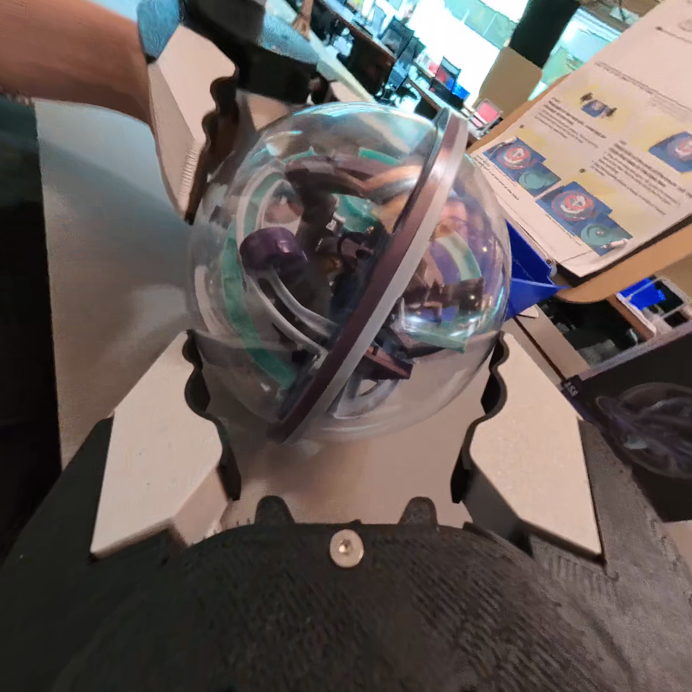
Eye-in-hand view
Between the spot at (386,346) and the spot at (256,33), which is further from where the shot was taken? spot at (256,33)
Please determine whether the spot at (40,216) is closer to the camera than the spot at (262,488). no
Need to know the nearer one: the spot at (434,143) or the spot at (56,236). spot at (434,143)
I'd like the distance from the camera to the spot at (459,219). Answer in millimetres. 98
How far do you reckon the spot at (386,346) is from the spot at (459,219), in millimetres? 50
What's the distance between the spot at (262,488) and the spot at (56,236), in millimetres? 204
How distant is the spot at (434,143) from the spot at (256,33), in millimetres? 139
